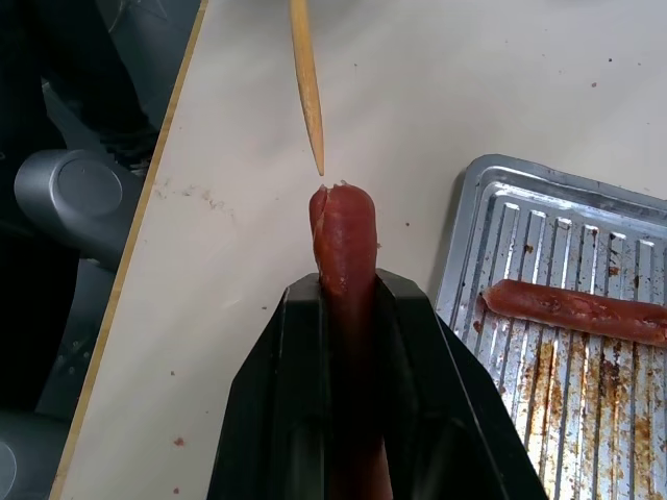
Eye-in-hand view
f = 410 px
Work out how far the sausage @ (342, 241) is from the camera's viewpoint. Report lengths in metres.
0.086 m.
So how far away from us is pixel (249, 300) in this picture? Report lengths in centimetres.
20.0 cm.
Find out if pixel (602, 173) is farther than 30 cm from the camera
No.
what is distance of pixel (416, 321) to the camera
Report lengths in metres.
0.070 m.
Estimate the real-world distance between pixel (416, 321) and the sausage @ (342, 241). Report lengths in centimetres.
2.4 cm.
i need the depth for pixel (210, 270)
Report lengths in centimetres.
20.8 cm.
